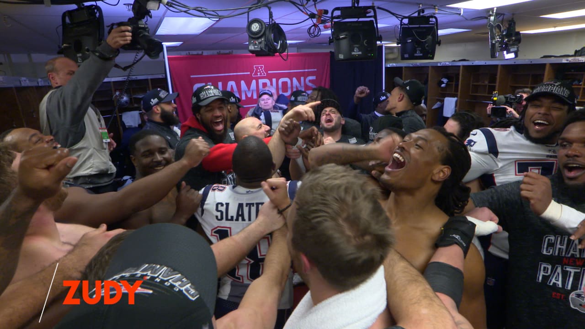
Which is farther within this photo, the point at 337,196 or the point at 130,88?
the point at 130,88

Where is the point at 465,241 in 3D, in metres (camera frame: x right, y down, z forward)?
(0.68, 0.30, 1.28)

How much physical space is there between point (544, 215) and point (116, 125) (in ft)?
29.6

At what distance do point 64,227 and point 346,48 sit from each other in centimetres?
419

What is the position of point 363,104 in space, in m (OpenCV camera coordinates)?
(1.90, -1.59, 8.68)

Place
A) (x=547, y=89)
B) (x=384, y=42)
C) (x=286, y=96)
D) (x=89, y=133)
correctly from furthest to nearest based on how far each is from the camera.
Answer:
(x=384, y=42) > (x=286, y=96) > (x=89, y=133) > (x=547, y=89)

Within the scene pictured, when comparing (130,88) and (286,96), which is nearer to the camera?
(286,96)

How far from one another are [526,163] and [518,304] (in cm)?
102

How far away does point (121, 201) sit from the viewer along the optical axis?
157 cm

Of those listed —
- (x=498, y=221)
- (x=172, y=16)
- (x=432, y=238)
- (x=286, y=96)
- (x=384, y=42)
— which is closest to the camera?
(x=432, y=238)

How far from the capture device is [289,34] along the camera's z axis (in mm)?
7723

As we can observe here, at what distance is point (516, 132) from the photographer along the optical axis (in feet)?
7.68

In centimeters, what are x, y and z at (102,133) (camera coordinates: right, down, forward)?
(-160, -26, 273)

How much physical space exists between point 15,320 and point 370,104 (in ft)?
27.9

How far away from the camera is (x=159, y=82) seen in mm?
9422

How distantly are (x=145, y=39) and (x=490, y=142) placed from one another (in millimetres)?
2742

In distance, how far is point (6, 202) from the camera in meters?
0.93

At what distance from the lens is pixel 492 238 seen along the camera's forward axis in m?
1.92

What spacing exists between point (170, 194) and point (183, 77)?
14.9 ft

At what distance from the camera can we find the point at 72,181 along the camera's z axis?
2.60 meters

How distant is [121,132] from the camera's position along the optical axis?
831 cm

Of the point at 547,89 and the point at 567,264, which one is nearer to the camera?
the point at 567,264

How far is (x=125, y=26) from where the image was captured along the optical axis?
7.44ft
